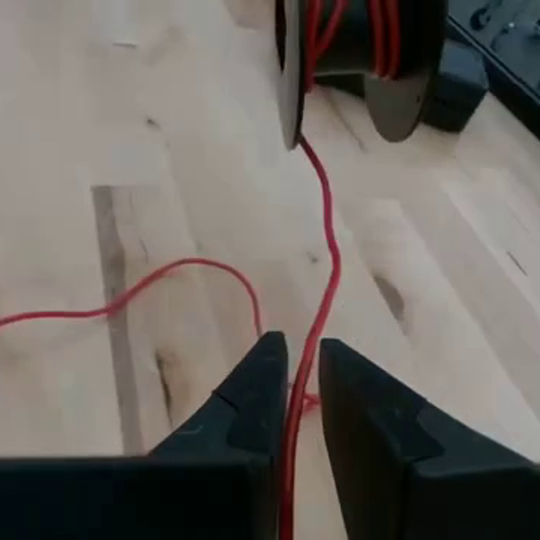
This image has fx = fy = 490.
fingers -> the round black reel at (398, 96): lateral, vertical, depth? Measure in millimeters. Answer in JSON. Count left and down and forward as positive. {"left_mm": -30, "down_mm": -54, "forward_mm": 55}
